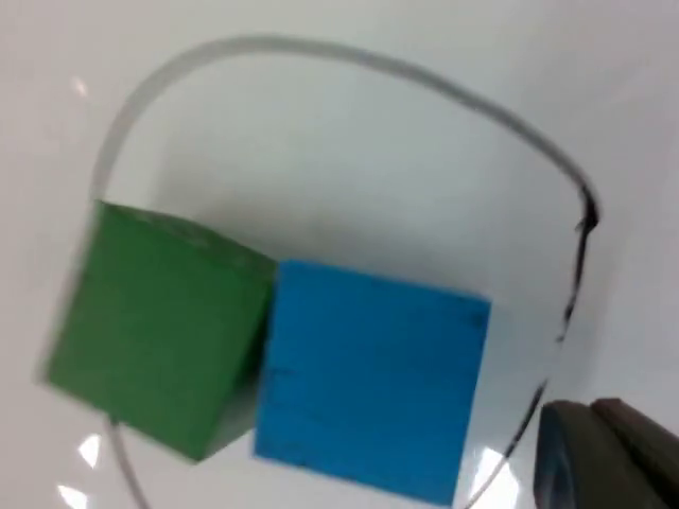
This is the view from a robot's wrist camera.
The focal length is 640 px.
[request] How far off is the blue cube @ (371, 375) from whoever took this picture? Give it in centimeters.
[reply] approx. 15.1 centimeters
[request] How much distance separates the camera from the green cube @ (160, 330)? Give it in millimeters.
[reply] approx. 161 millimeters
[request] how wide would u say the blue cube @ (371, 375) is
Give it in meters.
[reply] approx. 0.049 meters
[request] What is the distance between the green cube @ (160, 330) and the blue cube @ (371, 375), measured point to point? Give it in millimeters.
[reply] approx. 54 millimeters
